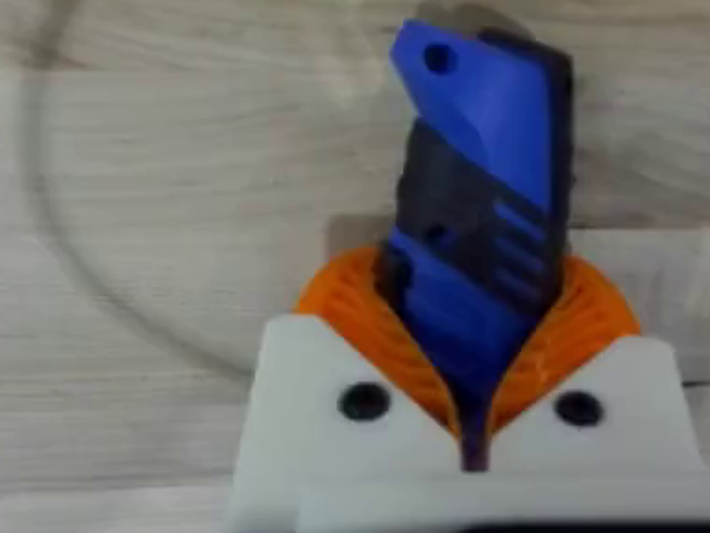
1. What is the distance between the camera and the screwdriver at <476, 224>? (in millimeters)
163
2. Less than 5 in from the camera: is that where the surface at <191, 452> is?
nope
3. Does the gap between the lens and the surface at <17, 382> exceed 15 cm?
yep
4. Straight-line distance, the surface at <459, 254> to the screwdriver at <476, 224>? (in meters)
0.009
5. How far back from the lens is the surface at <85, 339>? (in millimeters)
217
